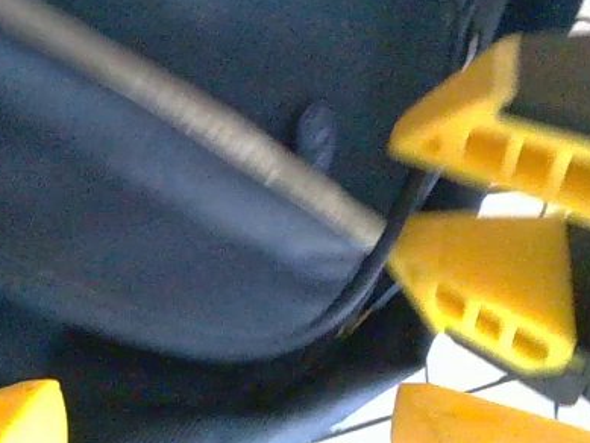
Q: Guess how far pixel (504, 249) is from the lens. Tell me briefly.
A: Around 195 millimetres.
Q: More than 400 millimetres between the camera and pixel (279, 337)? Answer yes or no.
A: no
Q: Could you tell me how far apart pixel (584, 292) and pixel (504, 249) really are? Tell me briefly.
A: About 24 millimetres.
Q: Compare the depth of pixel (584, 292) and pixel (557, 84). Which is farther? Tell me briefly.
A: Pixel (584, 292) sits farther back.
